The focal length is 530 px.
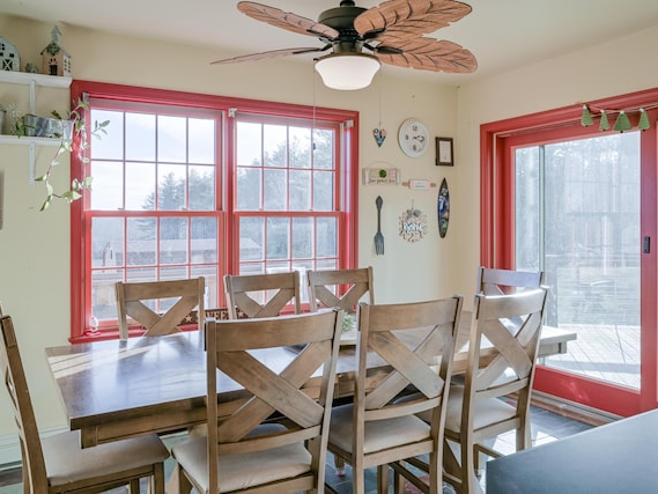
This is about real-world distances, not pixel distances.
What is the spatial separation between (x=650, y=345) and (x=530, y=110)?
5.99 ft

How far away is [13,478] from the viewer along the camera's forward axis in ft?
9.33

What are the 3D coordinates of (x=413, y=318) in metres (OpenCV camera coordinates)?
(0.30, 0.26, 1.91)

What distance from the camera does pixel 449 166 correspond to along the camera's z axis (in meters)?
4.58

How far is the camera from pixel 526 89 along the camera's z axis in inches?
157

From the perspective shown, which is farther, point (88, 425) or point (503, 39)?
point (503, 39)

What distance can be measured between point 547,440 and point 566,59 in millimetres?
2542

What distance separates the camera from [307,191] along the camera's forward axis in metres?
4.08

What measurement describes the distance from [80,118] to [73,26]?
1.75 feet

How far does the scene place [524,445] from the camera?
94.3 inches

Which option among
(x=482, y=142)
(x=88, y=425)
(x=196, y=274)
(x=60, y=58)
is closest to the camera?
(x=88, y=425)

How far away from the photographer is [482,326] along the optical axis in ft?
6.90

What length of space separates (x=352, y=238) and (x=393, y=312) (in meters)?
2.31

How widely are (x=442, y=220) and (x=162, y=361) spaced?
2988 millimetres

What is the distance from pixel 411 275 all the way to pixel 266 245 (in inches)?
50.5

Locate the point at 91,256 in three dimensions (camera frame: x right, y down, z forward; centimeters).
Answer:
(-148, 6, 336)

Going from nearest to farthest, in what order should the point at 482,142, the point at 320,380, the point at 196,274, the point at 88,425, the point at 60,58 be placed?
1. the point at 88,425
2. the point at 320,380
3. the point at 60,58
4. the point at 196,274
5. the point at 482,142

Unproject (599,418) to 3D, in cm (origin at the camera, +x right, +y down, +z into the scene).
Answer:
(181, 114, 356)

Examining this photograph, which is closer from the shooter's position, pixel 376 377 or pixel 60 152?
pixel 376 377

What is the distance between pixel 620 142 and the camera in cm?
356

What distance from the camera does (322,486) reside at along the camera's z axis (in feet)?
6.09

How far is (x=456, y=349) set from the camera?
7.61ft
